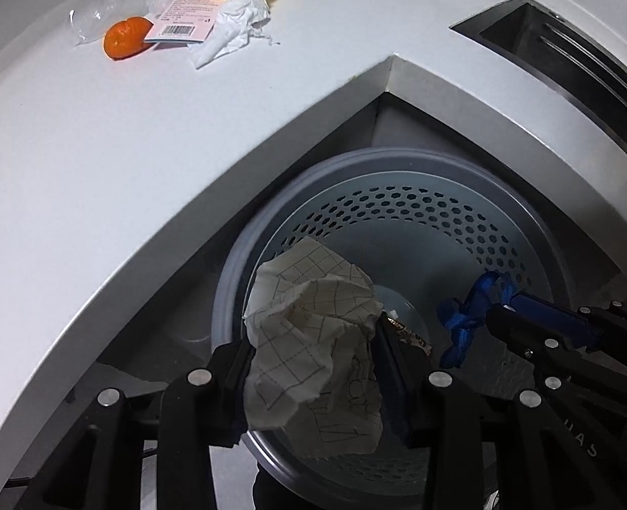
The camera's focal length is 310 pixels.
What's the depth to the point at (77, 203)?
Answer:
About 13.1 centimeters.
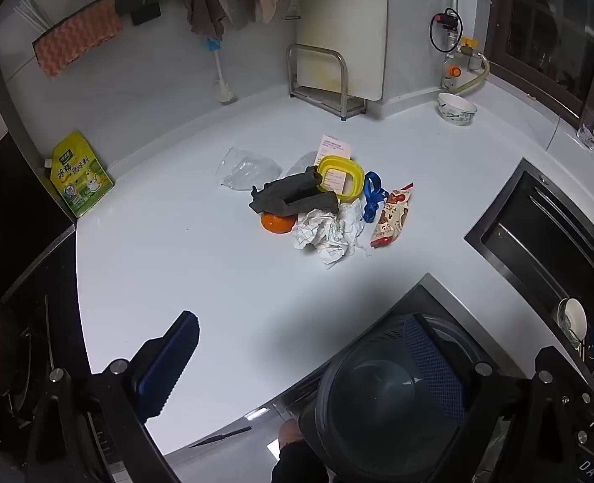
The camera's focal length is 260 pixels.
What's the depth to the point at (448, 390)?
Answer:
About 6.4 centimeters.
